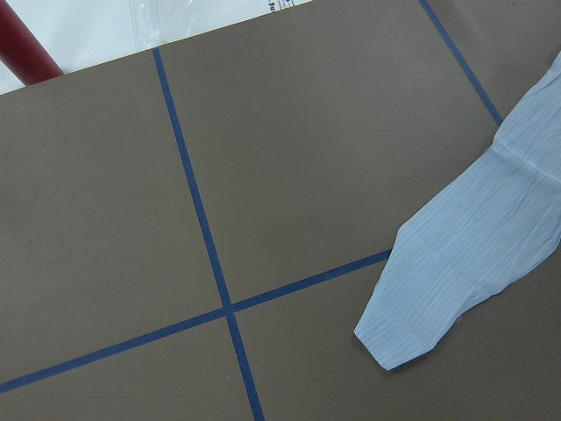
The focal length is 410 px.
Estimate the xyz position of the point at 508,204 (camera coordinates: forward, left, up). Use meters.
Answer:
(0.489, -0.274, 0.010)

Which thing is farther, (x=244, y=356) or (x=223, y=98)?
(x=223, y=98)

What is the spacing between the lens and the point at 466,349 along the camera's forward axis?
1.430 feet

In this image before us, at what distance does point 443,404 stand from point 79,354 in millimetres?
396

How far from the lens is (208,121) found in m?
0.551

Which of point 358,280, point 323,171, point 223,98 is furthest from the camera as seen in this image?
point 223,98

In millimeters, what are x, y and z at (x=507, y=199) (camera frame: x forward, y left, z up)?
(491, -273, 16)

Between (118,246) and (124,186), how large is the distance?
0.079 meters

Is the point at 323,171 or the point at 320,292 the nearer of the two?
the point at 320,292

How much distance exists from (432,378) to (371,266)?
5.22 inches

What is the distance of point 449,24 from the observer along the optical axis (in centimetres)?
59.0

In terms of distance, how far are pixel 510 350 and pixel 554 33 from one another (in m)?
0.449

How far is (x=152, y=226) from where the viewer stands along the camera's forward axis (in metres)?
0.502

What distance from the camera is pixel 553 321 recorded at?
1.449ft

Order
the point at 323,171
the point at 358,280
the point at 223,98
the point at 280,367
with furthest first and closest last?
1. the point at 223,98
2. the point at 323,171
3. the point at 358,280
4. the point at 280,367

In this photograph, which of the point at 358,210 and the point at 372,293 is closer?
the point at 372,293

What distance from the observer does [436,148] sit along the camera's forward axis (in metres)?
0.521

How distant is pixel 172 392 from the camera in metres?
0.435

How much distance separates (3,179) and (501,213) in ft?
2.074

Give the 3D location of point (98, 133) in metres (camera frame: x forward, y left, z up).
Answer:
(0.553, 0.247, 0.107)

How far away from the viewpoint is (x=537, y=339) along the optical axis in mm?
436

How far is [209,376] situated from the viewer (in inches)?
17.29

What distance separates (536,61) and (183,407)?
0.629 m
